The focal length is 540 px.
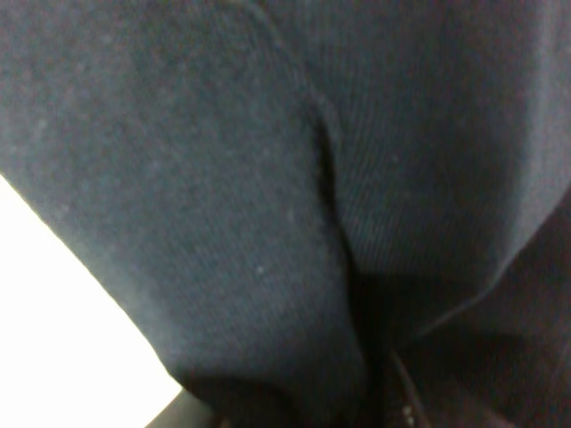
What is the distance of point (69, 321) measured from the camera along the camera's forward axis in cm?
20.1

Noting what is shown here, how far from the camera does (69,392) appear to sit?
214 millimetres

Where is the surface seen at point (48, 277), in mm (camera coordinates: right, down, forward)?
(-84, 24, 196)

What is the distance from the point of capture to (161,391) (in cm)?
21.6

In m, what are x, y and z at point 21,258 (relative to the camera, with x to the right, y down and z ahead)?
(-0.092, 0.016, 0.192)

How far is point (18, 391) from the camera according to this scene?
8.30 inches

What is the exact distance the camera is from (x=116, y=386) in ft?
0.704

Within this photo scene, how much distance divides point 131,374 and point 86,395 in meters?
0.020

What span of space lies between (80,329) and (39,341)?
1.6 cm

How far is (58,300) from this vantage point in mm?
199

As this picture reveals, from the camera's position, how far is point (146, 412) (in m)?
0.219

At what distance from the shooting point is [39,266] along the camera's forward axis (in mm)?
194

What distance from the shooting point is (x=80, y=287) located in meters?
0.198

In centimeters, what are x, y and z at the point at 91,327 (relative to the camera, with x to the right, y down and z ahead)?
(-7.2, 4.4, 20.4)
